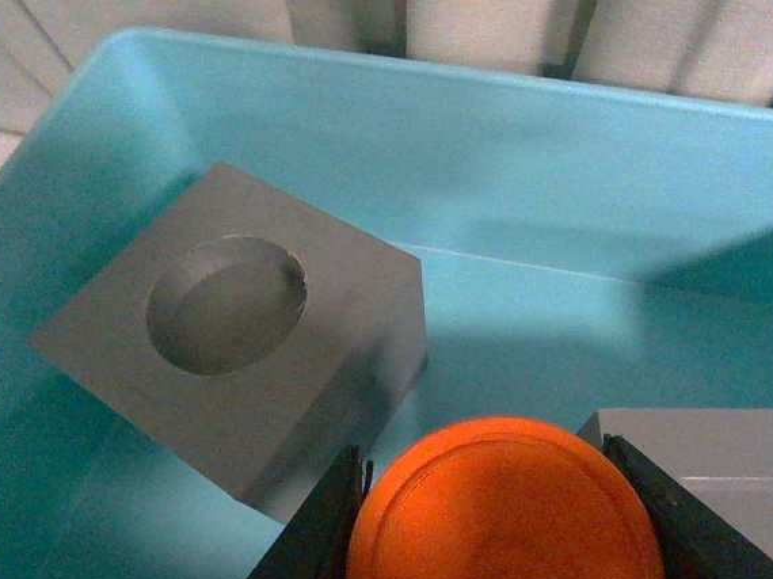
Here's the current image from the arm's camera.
Prompt: Jaw opening for the round-recess cube at (242, 332), in millimetres? Tell me briefly.
Response: About 117 mm across.

Prompt: Give me the range from the camera to the round-recess cube at (242, 332). (Unit: millimetres) Tell me briefly.
Response: 176 mm from the camera.

